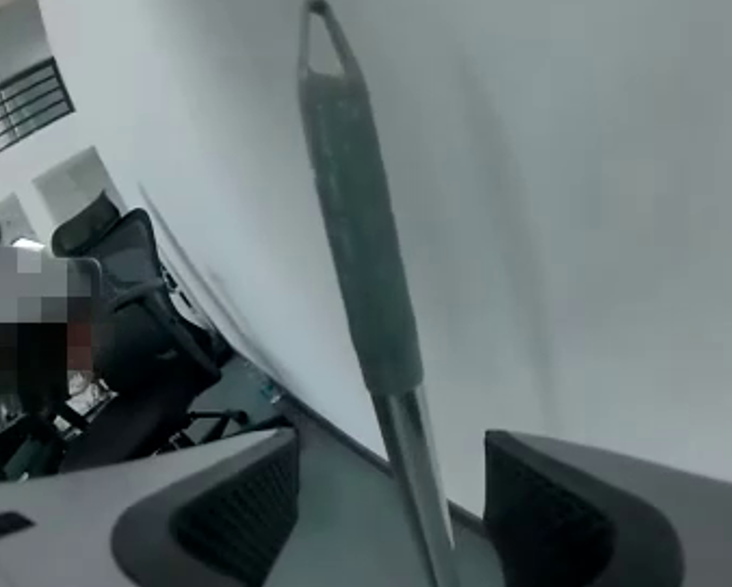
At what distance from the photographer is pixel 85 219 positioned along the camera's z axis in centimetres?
102.5

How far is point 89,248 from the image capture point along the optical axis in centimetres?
105.3

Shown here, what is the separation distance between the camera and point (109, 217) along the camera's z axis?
3.338ft

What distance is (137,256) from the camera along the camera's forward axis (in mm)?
1080

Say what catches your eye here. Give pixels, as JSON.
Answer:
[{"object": "broom", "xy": [358, 230]}, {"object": "smooth white wall", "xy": [613, 79]}]
